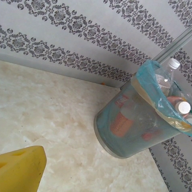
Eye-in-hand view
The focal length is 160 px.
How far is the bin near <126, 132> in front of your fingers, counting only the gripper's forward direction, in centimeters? Estimated 32.9 cm.
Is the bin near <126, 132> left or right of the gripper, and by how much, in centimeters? That's 2.0 cm right.
